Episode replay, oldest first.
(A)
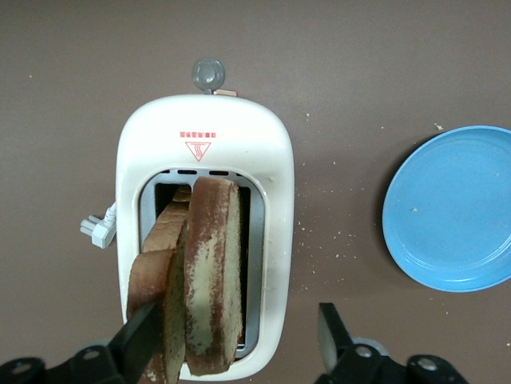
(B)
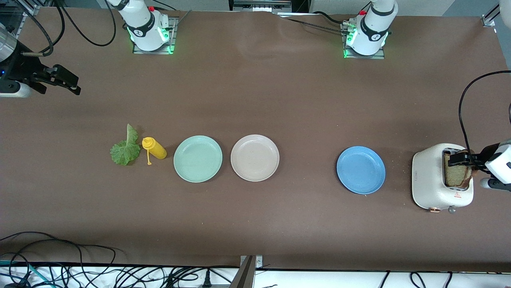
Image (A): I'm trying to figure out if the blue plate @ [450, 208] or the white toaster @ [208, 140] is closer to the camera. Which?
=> the white toaster
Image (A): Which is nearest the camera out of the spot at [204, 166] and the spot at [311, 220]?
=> the spot at [204, 166]
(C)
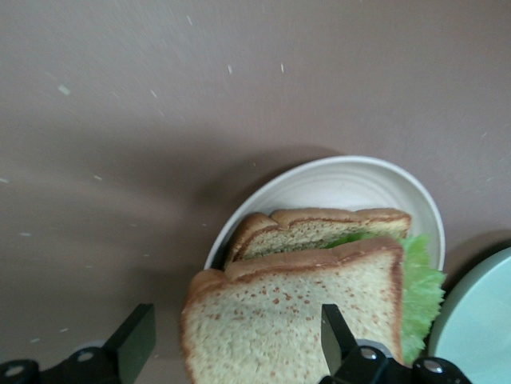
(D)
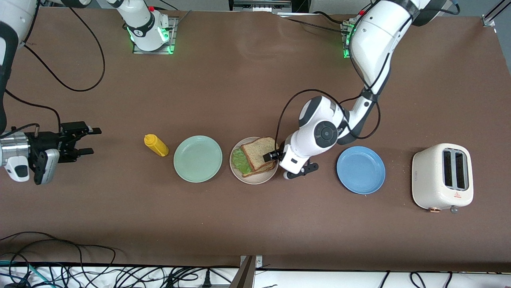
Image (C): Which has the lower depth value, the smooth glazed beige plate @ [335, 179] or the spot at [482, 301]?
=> the smooth glazed beige plate @ [335, 179]
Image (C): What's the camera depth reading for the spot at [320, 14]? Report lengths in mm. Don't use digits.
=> one hundred ninety-nine millimetres
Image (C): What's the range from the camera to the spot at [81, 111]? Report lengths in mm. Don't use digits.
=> one hundred eighty-two millimetres
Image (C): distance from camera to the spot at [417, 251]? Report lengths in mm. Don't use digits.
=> two hundred forty-six millimetres
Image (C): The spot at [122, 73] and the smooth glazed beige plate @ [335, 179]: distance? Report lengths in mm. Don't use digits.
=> one hundred fifty-seven millimetres
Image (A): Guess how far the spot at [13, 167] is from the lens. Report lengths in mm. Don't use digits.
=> three hundred seventy-two millimetres
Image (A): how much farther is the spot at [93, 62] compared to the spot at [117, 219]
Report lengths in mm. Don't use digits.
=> one hundred twenty-seven millimetres
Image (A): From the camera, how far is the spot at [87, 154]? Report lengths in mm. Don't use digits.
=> three hundred sixty-eight millimetres
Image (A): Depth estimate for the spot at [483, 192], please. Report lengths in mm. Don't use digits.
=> three hundred sixty-eight millimetres
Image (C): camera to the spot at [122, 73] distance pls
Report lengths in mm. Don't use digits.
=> one hundred eighty-one millimetres
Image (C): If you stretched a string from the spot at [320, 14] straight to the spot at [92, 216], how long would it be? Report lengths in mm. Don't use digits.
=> one hundred ninety-eight millimetres
